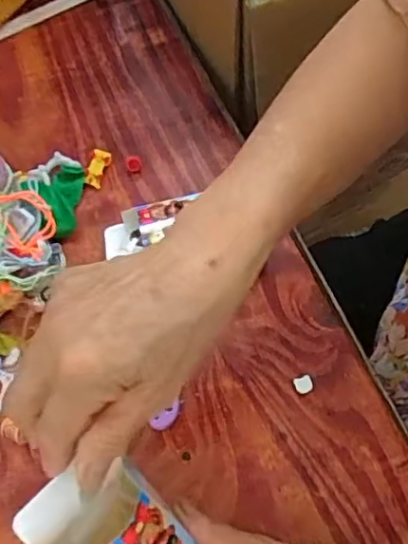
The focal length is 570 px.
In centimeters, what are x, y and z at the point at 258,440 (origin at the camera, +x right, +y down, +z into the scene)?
(3.8, 11.8, 38.7)

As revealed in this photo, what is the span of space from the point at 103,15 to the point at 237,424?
42.8 cm

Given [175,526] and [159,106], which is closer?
[175,526]

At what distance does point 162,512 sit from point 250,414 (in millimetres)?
118

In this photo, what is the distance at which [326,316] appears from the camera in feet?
1.403

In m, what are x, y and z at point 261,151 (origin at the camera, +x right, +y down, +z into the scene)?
(0.030, -0.061, 0.304)

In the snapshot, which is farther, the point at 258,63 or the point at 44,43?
the point at 44,43

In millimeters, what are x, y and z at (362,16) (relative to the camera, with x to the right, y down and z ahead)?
(93, -146, 346)

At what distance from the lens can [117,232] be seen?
0.469m

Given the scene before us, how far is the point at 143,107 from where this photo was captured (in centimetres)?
53.4

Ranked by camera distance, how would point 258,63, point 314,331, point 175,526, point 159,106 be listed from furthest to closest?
point 159,106 > point 258,63 > point 314,331 > point 175,526

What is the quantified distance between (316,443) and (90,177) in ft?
0.938

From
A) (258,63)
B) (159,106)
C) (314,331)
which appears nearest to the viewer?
(314,331)

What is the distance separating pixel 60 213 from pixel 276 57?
21.1 cm

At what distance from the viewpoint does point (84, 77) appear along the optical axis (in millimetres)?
556

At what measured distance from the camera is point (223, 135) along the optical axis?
1.684ft

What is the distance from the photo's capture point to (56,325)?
26.3 centimetres

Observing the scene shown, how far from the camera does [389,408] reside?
0.394 meters

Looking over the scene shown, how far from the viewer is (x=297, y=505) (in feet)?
1.198

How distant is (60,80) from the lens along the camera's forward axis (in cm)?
55.7

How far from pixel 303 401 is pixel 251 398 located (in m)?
0.036
